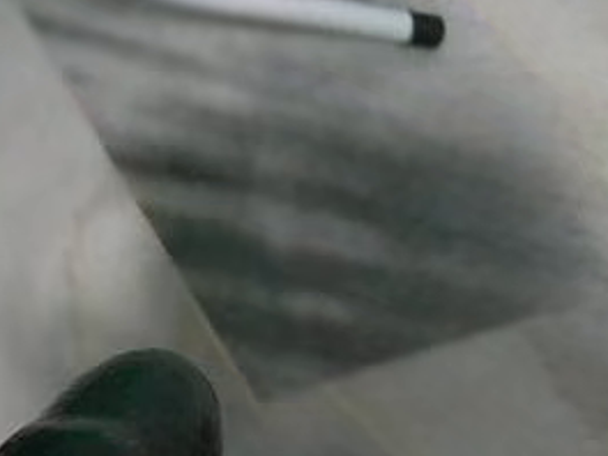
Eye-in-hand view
Relative to point (277, 447), how far back does point (77, 109) sit?
Answer: The camera's distance to point (77, 109) is greater than its distance to point (277, 447) by 4.4 inches.
Taking point (173, 411) as the reference, how far behind it is point (408, 245) in depth?
Answer: The additional distance from the camera to point (408, 245), beyond point (173, 411), is 24.7 inches.
From the camera's point of view, is point (381, 231) more than 12 inches away? Return a boolean.
Answer: True
